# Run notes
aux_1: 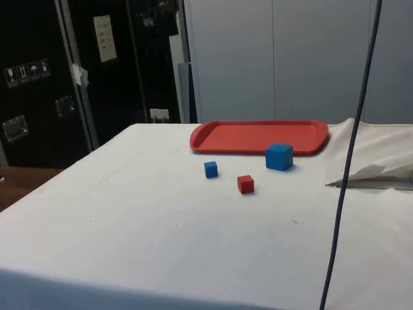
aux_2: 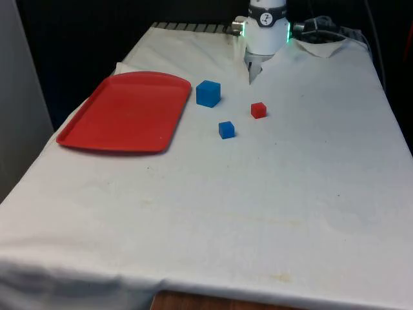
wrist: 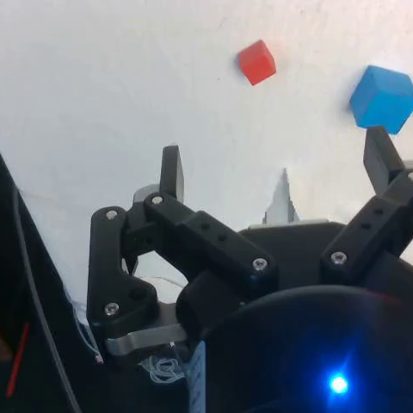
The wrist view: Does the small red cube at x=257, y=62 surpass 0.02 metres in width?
yes
